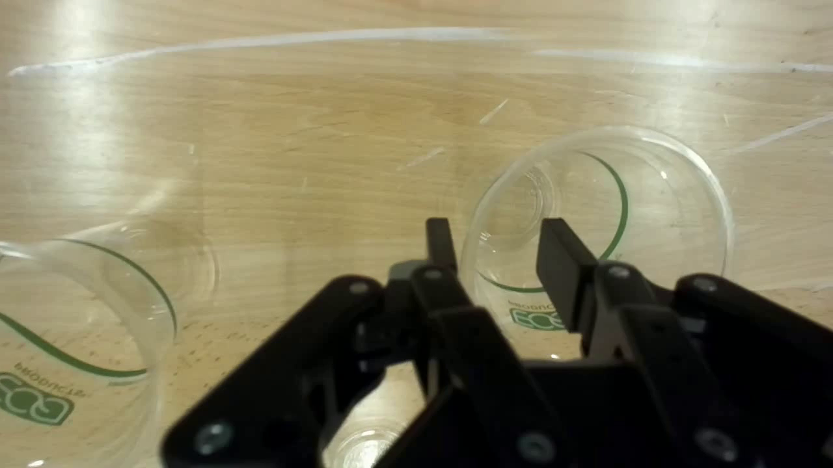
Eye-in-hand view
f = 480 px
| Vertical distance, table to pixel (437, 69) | 0.00 metres |
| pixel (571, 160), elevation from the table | 0.00 metres |
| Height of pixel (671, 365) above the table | 0.18 metres |
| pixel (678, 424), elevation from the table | 0.20 metres |
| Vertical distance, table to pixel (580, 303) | 0.13 metres |
